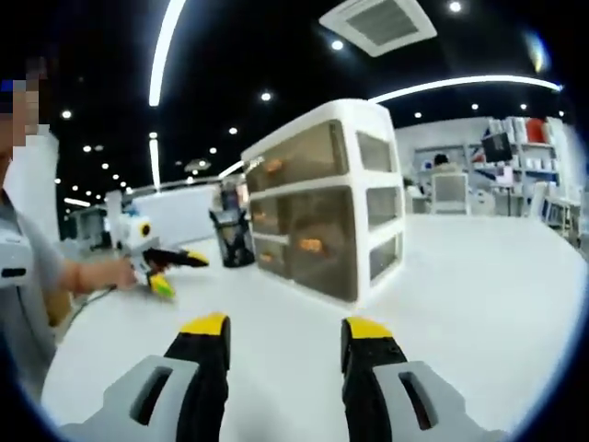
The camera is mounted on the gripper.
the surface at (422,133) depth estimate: 370.8 centimetres
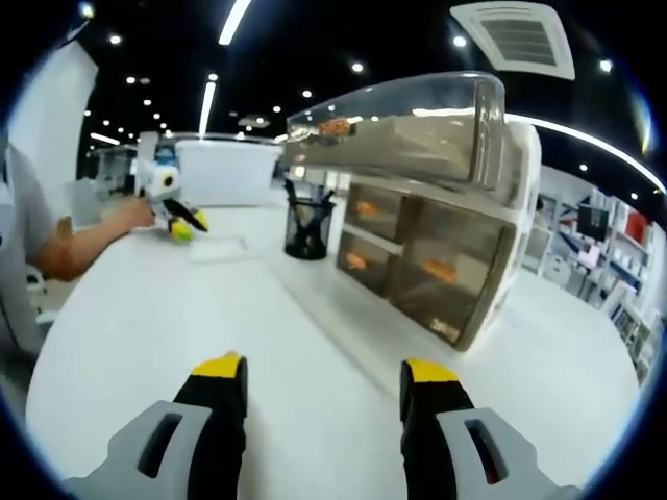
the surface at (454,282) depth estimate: 18.4 centimetres
